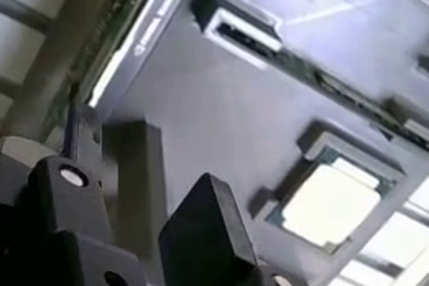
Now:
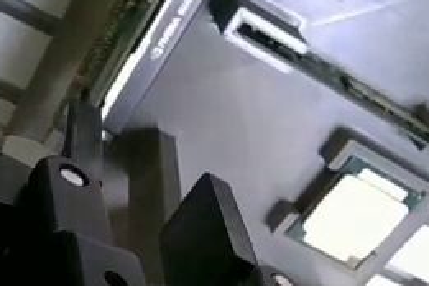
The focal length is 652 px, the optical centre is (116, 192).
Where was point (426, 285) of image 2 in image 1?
[401, 270]
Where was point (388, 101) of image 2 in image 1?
[359, 94]
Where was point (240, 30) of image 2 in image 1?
[220, 29]
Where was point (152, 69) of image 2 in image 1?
[135, 65]
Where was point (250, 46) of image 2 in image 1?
[229, 44]
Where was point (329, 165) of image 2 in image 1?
[305, 155]
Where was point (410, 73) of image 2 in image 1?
[378, 68]
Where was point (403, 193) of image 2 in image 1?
[375, 181]
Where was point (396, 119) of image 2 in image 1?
[366, 111]
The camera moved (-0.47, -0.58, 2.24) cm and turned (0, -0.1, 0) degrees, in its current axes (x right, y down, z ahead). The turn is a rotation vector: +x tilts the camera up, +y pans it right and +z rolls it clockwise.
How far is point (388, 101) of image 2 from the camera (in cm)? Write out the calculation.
Same point in image 1: (359, 94)
Lens distortion: small
Corrected for the turn = (359, 94) rotated by (0, 0.1, 0) degrees = (360, 94)
Disparity in x = 360 − 388 = -28 px
Pixels from centre = 360 − 116 = 244 px
Depth = (focal length × move right − pixels from centre × move ahead) ÷ disparity = (652 × (-0.47) − 244 × 2.24) ÷ (-28) = (-306.44 − 546.56) ÷ (-28) = -853 ÷ (-28) = 30.5 cm
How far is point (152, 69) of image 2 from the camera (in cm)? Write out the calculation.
Same point in image 1: (135, 65)
Lens distortion: small
Corrected for the turn = (135, 65) rotated by (0, 0.1, 0) degrees = (136, 65)
Disparity in x = 136 − 152 = -16 px
Pixels from centre = 136 − 116 = 20 px
Depth = (focal length × move right − pixels from centre × move ahead) ÷ disparity = (652 × (-0.47) − 20 × 2.24) ÷ (-16) = (-306.44 − 44.8) ÷ (-16) = -351.24 ÷ (-16) = 22.0 cm
